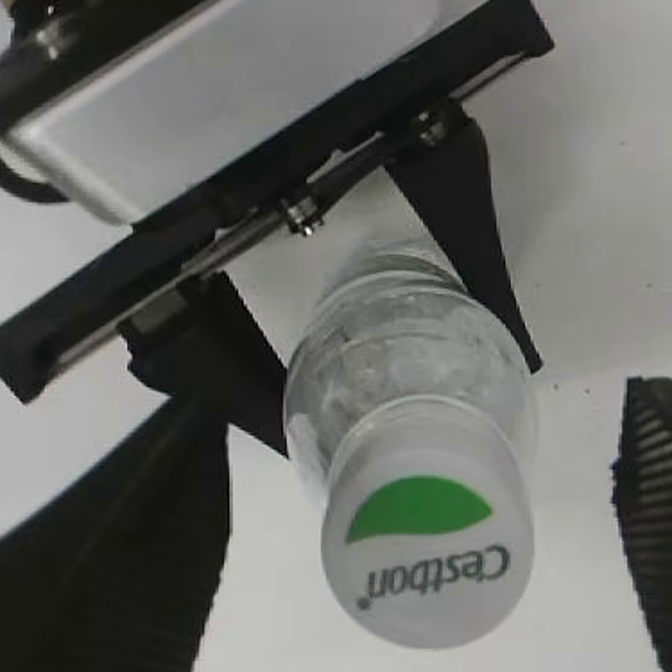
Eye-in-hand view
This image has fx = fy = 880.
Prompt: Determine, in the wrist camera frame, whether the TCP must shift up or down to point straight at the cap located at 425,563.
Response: down

